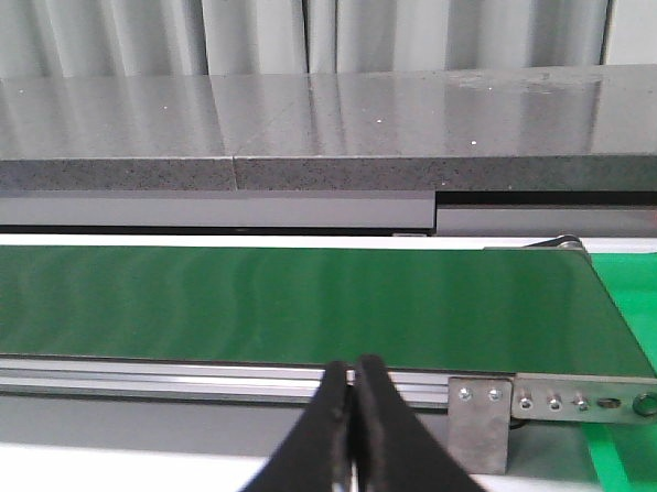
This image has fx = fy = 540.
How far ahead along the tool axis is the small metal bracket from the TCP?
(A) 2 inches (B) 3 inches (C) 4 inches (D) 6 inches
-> (D)
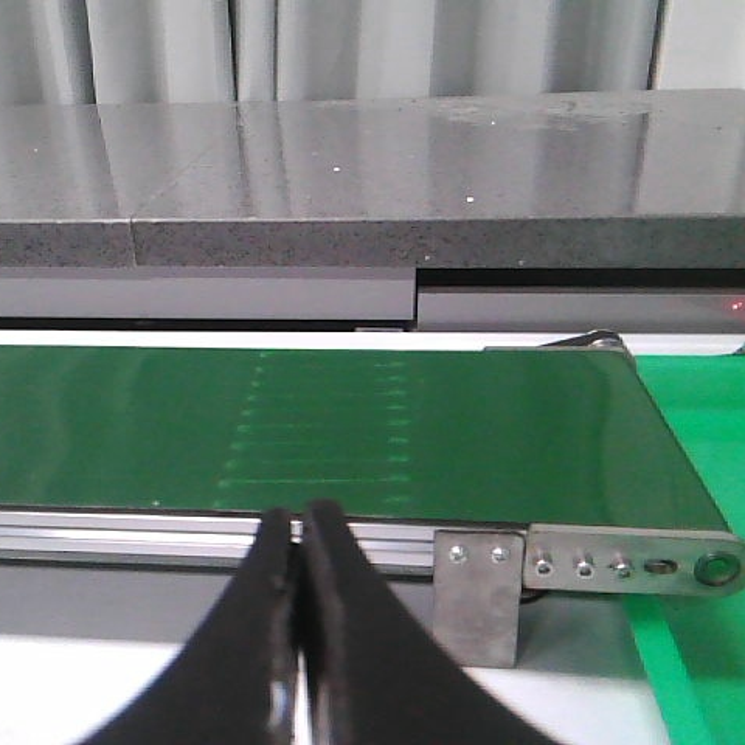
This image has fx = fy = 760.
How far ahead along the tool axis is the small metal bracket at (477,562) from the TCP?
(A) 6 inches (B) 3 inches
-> (A)
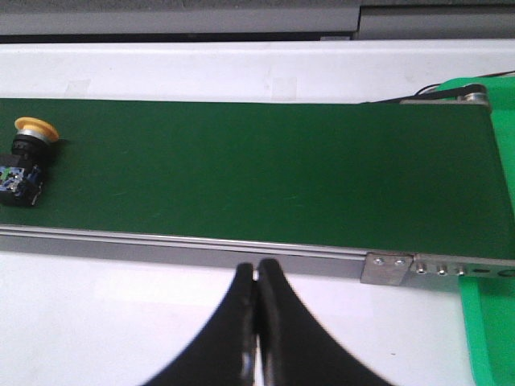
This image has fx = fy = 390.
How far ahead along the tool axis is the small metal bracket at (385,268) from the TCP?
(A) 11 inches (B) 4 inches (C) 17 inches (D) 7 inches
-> (D)
